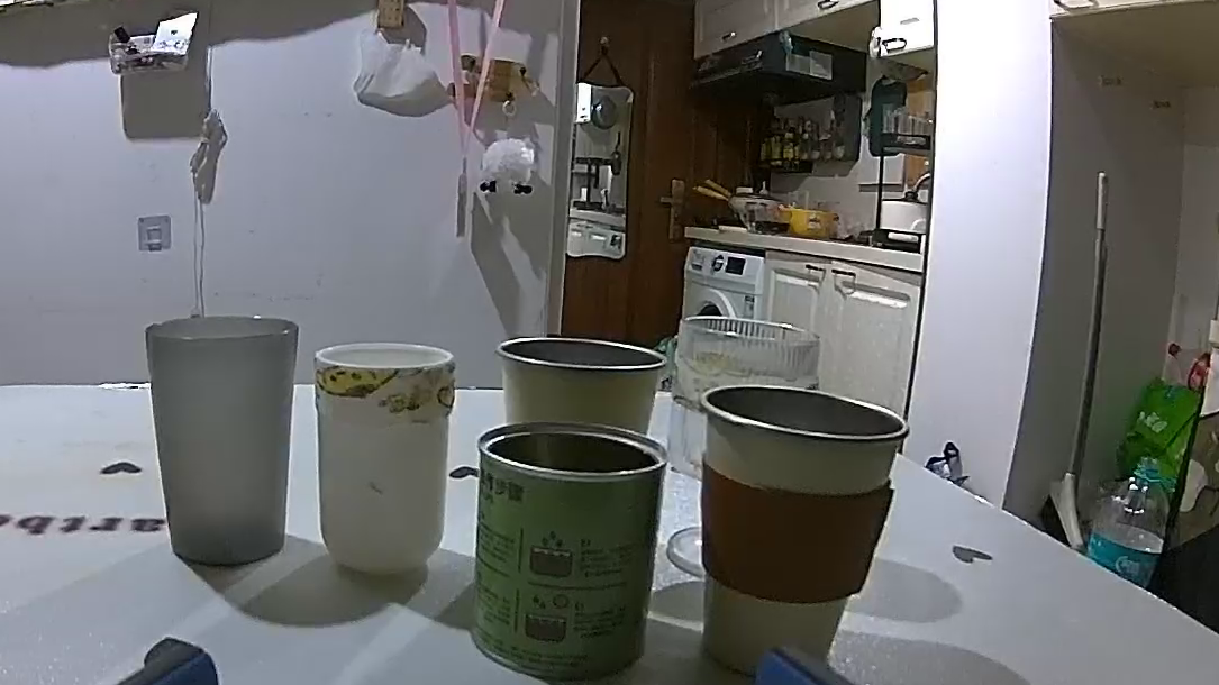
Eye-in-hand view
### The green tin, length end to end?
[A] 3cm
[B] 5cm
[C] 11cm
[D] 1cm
[C]

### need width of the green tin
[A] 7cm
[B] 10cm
[A]

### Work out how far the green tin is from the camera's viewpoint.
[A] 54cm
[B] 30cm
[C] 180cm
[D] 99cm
[B]

